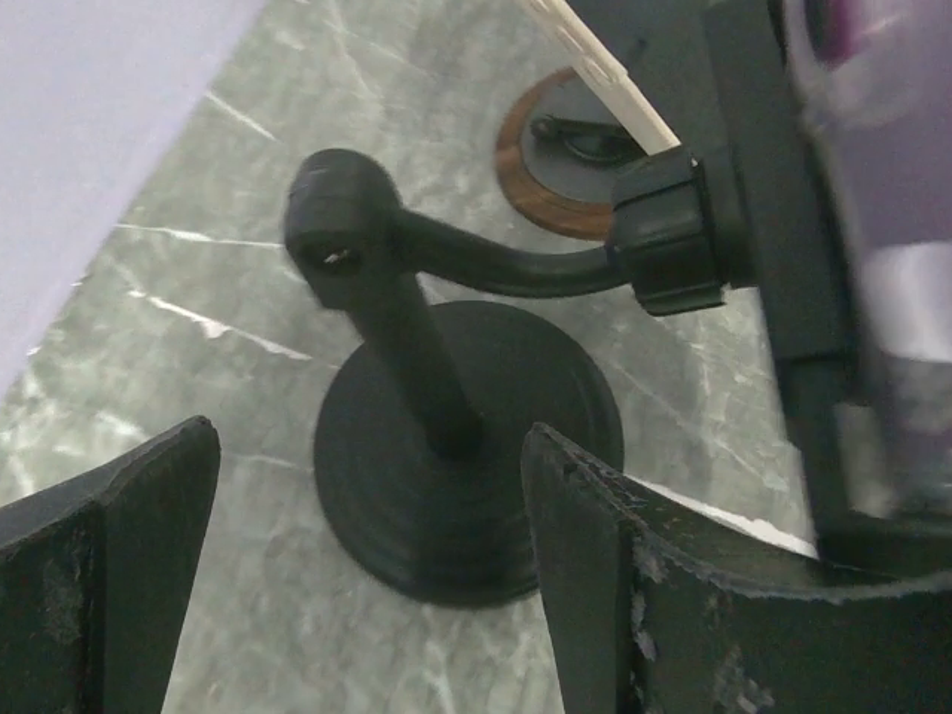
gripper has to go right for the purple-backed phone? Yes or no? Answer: yes
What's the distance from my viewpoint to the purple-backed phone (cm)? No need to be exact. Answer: 7 cm, roughly.
